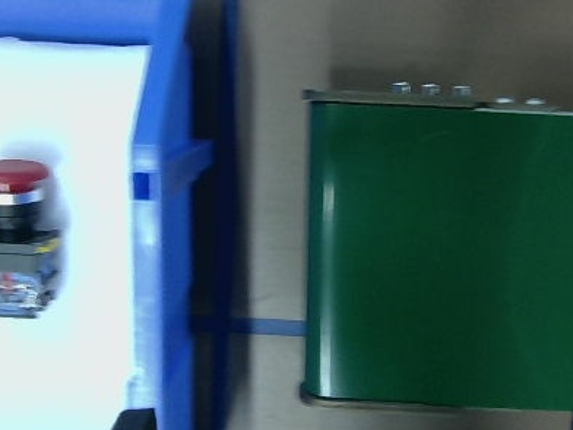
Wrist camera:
i need the depth for the spot at pixel (63,127)
Round it.
37 cm.

The spot at pixel (75,89) — depth? Round it.
37 cm.

what depth is the spot at pixel (205,223) at
Round it.
42 cm.

How far is the spot at pixel (472,381) from where the picture was taken? Round it.
36 cm.

Depth estimate for the spot at pixel (393,357), please. Round it.
36 cm.

Quick one: depth of the spot at pixel (310,398)? Round it.
37 cm.

please estimate depth for the spot at pixel (521,404)
Round it.
36 cm.

